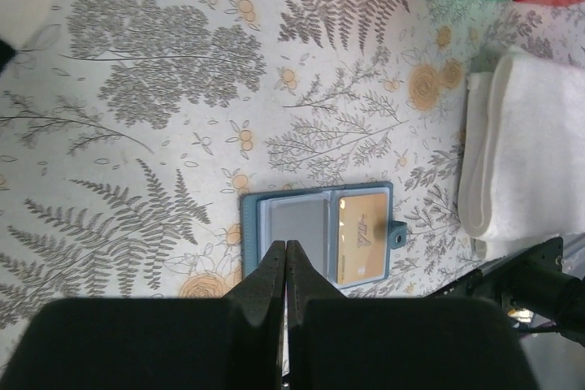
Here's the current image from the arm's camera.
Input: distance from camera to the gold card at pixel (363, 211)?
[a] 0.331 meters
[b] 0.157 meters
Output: a
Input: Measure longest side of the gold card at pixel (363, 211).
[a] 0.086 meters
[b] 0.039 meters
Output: a
